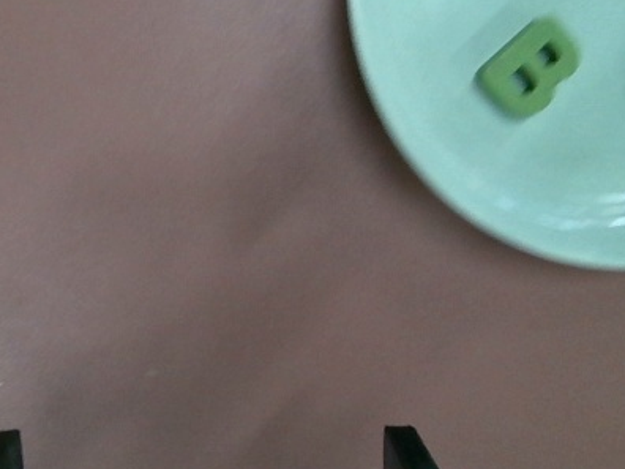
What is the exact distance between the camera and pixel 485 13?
0.221 m

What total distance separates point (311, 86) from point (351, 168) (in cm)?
3.4

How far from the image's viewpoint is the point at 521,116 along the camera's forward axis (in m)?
0.225

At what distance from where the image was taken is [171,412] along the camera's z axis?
0.810ft

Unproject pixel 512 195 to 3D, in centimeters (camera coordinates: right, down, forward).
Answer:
(6.9, -1.4, 22.2)

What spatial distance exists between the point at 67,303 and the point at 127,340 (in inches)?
1.09

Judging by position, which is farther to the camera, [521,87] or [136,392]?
[136,392]

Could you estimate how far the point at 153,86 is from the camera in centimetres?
21.9

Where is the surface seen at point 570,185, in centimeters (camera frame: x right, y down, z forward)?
(9.3, -1.8, 23.2)

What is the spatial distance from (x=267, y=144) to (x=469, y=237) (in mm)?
85

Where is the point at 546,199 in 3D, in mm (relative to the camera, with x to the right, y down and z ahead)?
(83, -13, 227)

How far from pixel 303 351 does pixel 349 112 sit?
95 millimetres

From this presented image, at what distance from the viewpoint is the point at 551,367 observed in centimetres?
25.6

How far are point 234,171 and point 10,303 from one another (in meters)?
0.104

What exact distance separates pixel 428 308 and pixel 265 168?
0.276 feet

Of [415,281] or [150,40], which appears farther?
[415,281]

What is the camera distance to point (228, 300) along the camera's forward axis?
23.9 centimetres

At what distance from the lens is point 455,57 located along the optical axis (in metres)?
0.223

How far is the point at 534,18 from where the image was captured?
223 mm

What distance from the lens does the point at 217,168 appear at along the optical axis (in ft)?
0.747
